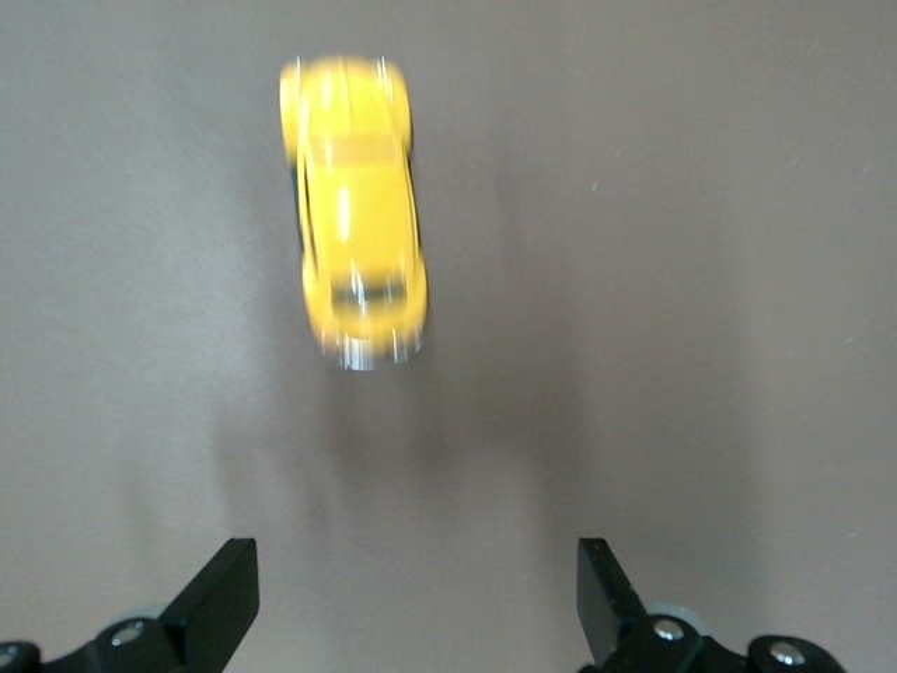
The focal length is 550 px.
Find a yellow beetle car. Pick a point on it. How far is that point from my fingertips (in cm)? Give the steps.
Where the fingertips would meet: at (418, 548), depth ≈ 16.4 cm
Yellow beetle car: at (344, 105), depth ≈ 17.4 cm
Ahead = object depth - fingertip depth = 17.4 - 16.4 = 1.0 cm
Right of the fingertips ≈ -2.5 cm
Down from the fingertips ≈ -13.8 cm
Straight-line distance = sqrt(ahead^2 + right^2 + down^2) = sqrt(1.0^2 + (-2.5)^2 + (-13.8)^2) = 14.1 cm
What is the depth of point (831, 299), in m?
0.27
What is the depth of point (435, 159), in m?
0.22
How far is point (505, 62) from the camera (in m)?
0.23
